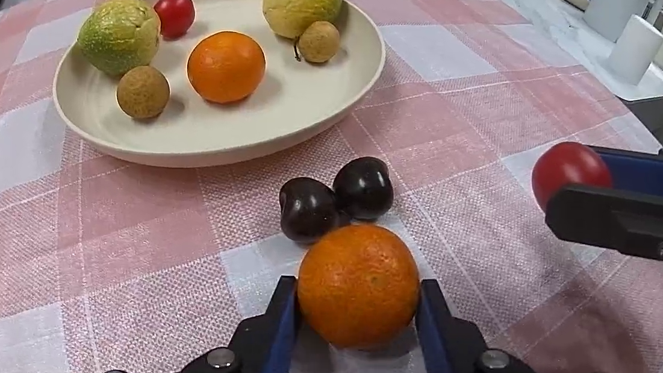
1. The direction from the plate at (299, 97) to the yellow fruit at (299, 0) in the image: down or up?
up
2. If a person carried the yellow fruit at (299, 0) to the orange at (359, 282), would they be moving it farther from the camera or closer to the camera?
closer
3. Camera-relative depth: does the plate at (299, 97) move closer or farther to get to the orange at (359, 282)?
closer
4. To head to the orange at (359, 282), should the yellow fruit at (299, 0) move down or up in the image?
down
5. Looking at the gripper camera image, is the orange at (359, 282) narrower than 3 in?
Yes.
